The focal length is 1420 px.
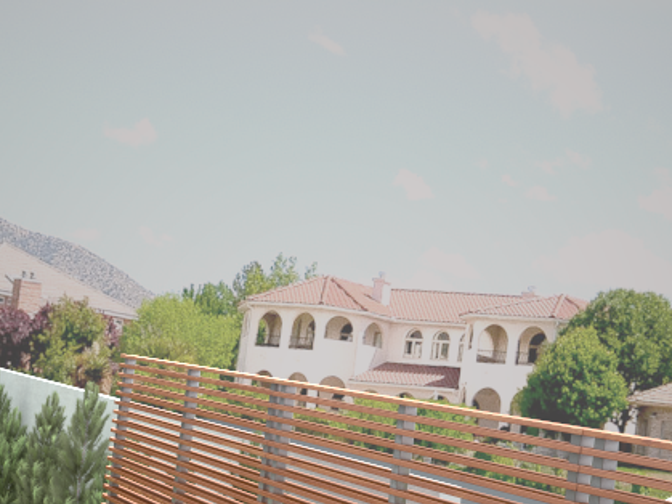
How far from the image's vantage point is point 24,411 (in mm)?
21909

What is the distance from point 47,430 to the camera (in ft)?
60.5

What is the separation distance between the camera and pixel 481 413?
744 cm

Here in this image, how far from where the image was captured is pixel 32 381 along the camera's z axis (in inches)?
856

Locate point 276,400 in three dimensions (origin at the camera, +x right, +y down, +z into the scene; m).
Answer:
(-0.42, 1.04, 10.00)

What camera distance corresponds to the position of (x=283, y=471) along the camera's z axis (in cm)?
961

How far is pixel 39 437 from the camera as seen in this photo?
18.5m

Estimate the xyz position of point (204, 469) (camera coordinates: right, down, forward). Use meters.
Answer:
(-1.01, 1.67, 10.99)

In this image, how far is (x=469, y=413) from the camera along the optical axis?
755cm

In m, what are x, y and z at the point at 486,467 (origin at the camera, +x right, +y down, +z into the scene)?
(0.77, 1.11, 7.33)

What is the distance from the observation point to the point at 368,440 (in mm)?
8541

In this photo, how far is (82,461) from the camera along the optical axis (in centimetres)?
1695
